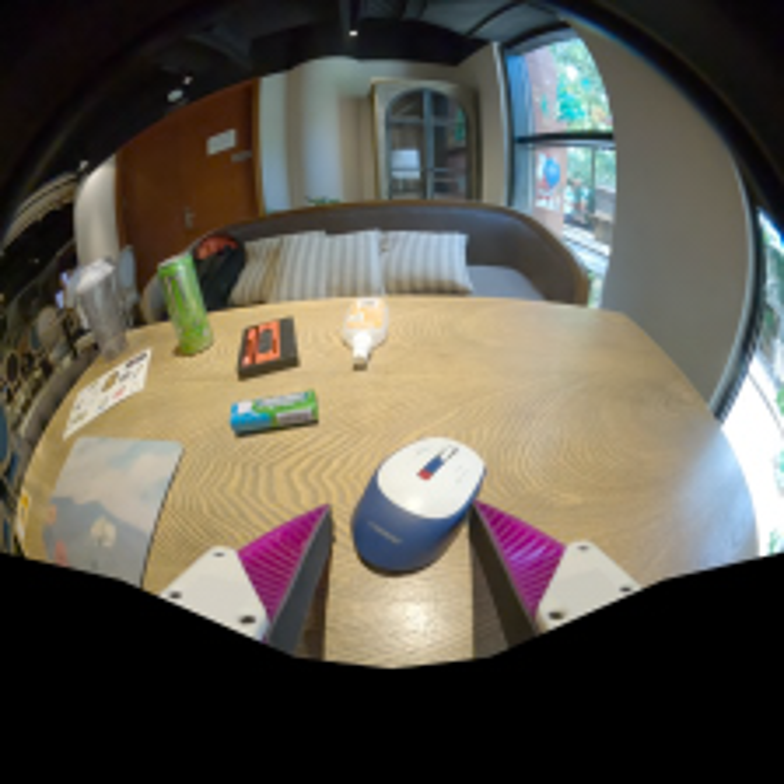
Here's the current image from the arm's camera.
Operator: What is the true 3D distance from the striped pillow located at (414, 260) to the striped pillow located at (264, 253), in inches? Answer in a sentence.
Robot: From the striped pillow located at (414, 260) to the striped pillow located at (264, 253) it is 27.9 in.
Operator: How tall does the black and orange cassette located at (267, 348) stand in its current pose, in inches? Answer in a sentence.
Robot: The black and orange cassette located at (267, 348) rises 0.7 in from the tabletop.
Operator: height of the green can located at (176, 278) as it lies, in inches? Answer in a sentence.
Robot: In this pose, the height of the green can located at (176, 278) is 5.4 in.
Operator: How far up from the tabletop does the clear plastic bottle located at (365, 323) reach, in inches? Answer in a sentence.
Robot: In this pose, the height of the clear plastic bottle located at (365, 323) is 1.1 in.
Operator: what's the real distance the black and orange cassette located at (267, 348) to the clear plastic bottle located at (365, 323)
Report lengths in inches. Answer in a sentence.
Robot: The straight-line distance between the black and orange cassette located at (267, 348) and the clear plastic bottle located at (365, 323) is 5.0 in.
